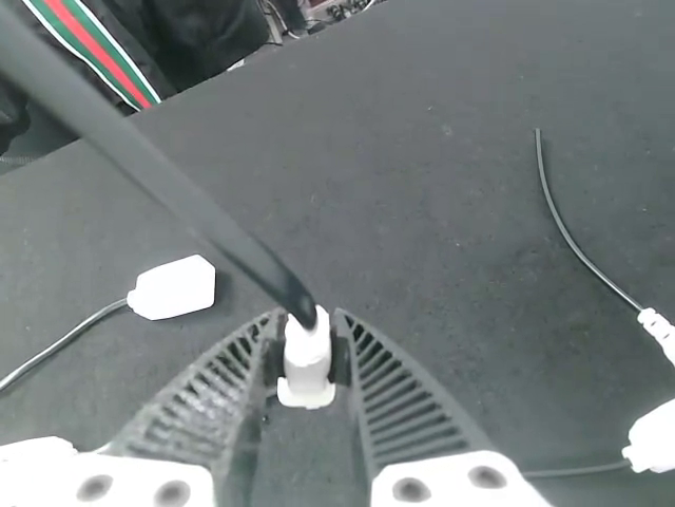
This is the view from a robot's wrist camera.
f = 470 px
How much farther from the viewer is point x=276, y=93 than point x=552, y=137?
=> around 8.4 cm
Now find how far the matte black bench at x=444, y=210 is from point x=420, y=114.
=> around 8.0 cm
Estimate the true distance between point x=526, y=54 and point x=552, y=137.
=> around 7.5 cm
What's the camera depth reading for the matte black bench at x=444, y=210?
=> around 28.4 cm
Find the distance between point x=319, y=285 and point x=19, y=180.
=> around 30.2 cm
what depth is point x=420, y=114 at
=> around 32.4 cm
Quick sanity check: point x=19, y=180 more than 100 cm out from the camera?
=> no
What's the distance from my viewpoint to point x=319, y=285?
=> around 28.2 cm
